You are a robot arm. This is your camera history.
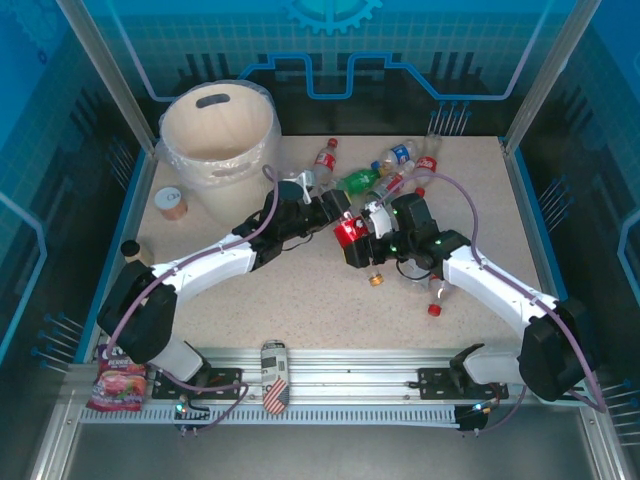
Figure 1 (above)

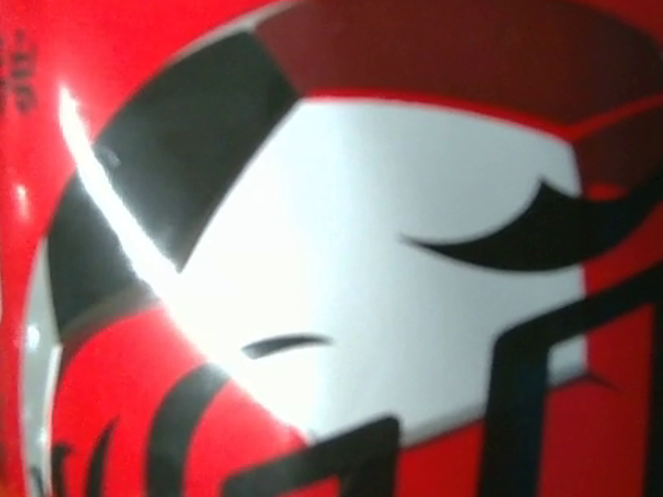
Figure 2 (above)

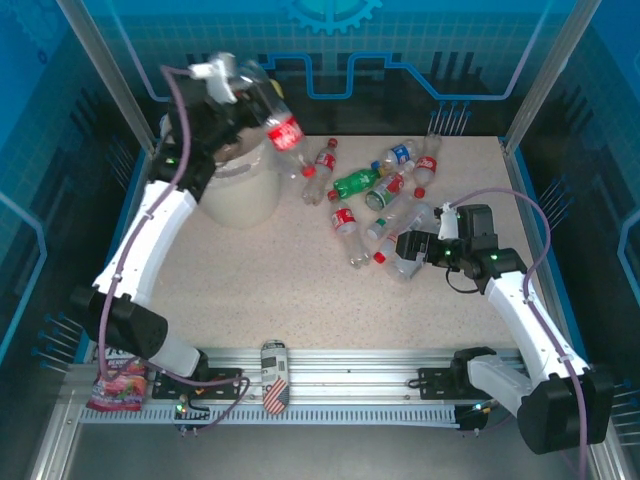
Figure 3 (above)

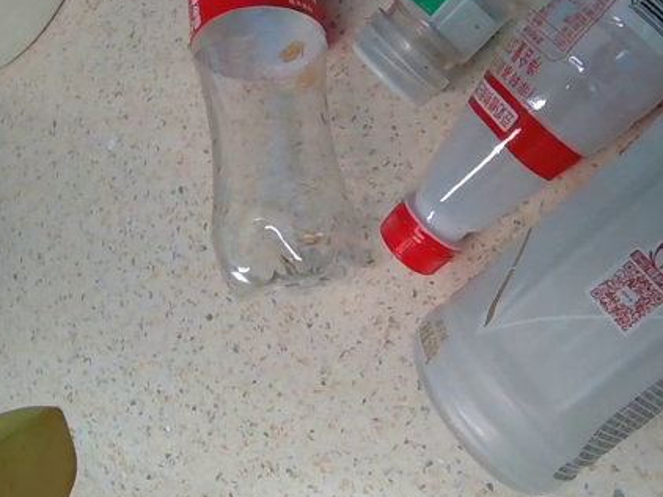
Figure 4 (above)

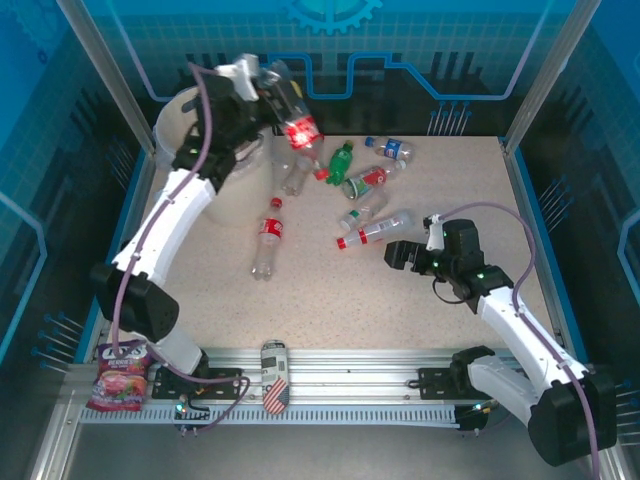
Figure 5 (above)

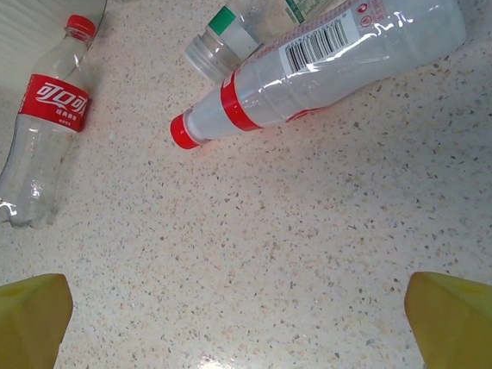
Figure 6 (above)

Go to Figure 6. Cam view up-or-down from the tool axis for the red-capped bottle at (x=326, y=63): Up
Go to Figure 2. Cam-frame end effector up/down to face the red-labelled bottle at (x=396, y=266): Up
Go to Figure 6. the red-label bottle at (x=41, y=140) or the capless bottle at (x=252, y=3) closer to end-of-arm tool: The capless bottle
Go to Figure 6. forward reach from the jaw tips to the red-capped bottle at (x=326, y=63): 130mm
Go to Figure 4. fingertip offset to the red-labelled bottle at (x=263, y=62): Left: 45mm, up: 14mm and forward: 189mm
